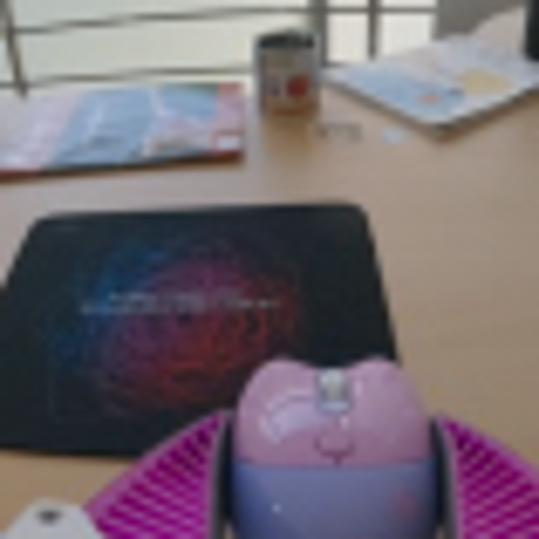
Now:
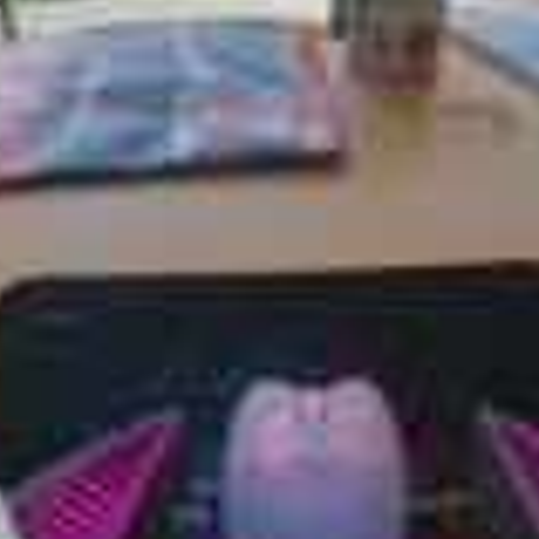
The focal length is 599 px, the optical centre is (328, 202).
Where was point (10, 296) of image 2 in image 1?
[38, 226]
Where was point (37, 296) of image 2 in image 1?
[54, 222]
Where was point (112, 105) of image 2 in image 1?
[108, 131]
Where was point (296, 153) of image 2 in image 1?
[213, 153]
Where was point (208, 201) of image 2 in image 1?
[158, 178]
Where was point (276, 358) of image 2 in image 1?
[182, 243]
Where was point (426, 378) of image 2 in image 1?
[262, 251]
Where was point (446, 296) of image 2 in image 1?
[285, 217]
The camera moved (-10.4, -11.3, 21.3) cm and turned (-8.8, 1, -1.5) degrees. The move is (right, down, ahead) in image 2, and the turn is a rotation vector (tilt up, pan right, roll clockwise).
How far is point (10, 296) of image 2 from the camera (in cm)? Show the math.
Same point in image 1: (38, 226)
Lens distortion: too large to triangulate
Depth by eye: about 27.8 cm
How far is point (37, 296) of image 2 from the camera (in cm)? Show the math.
Same point in image 1: (54, 222)
Lens distortion: too large to triangulate
Depth by eye: about 27.9 cm
